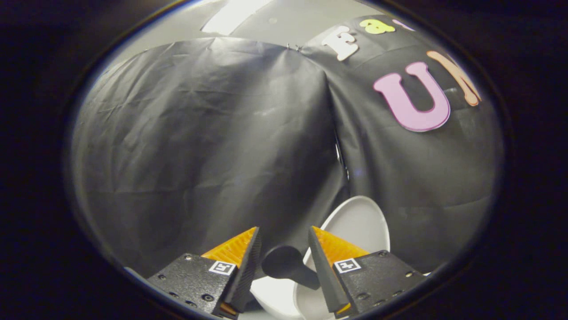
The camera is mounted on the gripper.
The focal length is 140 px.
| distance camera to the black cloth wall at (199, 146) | 36.8 cm |
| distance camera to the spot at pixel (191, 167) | 34.4 cm |
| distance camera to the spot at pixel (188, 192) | 32.7 cm |
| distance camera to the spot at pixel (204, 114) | 39.3 cm |
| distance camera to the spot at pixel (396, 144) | 37.4 cm |
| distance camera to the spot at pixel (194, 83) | 37.3 cm |
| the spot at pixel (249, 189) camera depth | 38.3 cm |
